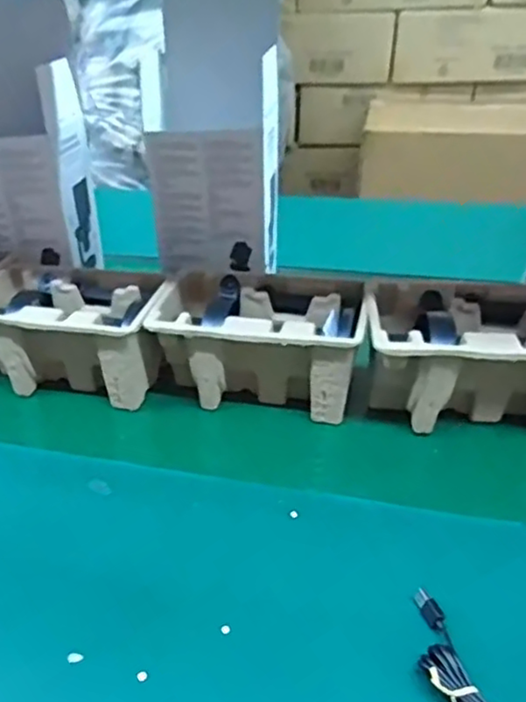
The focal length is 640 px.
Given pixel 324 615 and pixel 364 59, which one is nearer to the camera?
pixel 324 615

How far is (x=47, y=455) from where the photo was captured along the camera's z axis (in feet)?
2.052

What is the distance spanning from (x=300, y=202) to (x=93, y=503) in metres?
0.989

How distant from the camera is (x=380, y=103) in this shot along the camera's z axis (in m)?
2.003

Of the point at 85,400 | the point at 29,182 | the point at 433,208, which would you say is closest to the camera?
the point at 85,400

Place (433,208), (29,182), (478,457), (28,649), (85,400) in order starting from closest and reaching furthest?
(28,649) → (478,457) → (85,400) → (29,182) → (433,208)

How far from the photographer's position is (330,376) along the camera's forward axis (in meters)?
0.675

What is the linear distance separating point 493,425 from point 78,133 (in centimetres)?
65.5

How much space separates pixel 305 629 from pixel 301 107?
1947mm

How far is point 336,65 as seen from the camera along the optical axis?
6.937 feet

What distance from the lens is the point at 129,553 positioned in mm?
522

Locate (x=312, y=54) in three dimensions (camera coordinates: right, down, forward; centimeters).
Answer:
(13.1, -83.8, 210.9)

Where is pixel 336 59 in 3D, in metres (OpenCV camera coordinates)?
(0.199, -0.820, 2.099)

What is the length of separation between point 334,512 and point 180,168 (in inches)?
20.18

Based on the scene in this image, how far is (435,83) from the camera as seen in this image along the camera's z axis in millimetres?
2004

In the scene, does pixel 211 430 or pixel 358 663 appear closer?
pixel 358 663

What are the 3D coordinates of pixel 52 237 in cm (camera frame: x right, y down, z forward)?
(-28.8, -14.6, 89.0)

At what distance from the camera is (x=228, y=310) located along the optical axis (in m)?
0.729

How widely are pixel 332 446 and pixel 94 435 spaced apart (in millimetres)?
263

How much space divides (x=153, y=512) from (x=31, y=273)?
0.392m

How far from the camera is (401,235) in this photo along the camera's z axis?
1390 millimetres

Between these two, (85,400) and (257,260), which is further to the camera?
(257,260)

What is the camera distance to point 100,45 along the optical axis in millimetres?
1736
